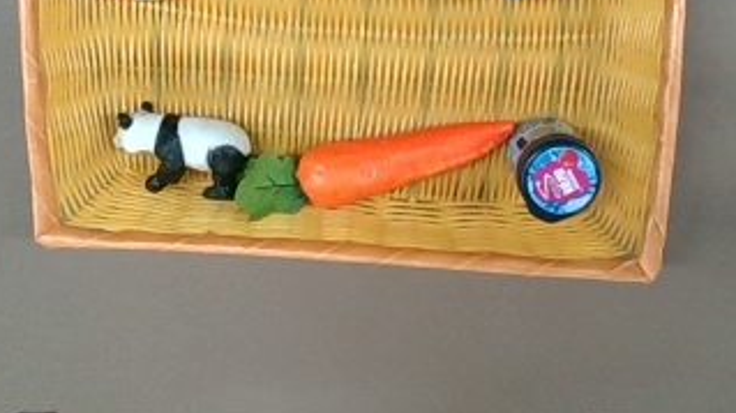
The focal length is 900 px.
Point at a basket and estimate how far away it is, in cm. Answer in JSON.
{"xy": [344, 12], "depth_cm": 59.1}
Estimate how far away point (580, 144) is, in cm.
52.1
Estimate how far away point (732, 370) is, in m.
0.624
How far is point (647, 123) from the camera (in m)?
0.543
